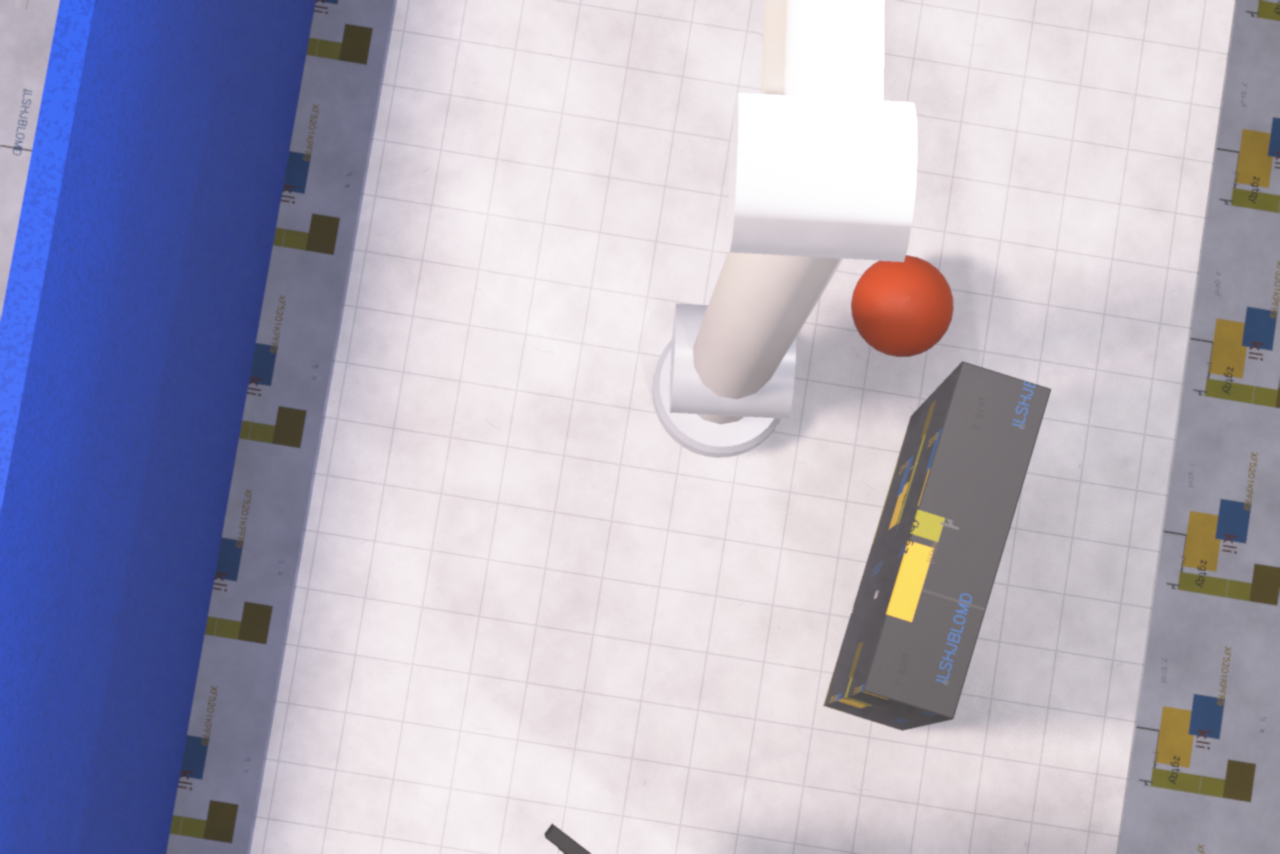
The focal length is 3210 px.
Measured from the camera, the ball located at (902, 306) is 2.1 m away.
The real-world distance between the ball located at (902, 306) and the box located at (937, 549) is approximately 0.3 m.
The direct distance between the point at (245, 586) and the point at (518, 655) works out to 0.9 m.
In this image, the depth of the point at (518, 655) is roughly 2.1 m.
